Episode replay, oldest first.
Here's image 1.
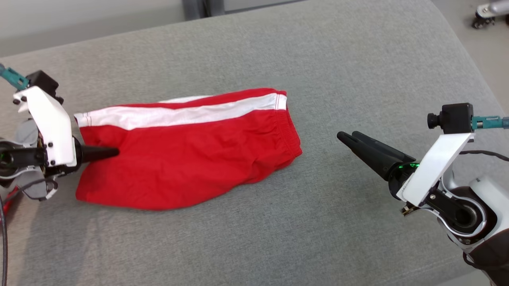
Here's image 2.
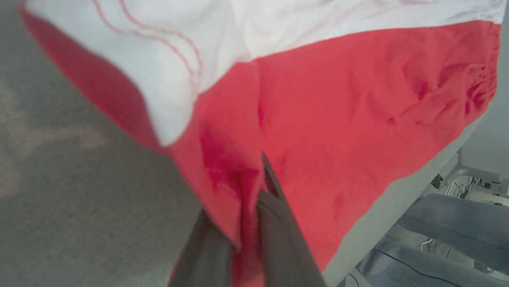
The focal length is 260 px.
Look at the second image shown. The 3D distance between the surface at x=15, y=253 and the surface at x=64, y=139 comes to 2.0 inches.
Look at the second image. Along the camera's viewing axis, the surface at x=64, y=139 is 4.4 inches out.
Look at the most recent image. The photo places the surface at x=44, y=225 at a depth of 4.5 inches.
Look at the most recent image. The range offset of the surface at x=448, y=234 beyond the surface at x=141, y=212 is 27.4 inches.
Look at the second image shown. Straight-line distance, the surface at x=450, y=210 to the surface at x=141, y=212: 39.0 inches.
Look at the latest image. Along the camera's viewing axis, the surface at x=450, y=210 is 33.1 inches out.
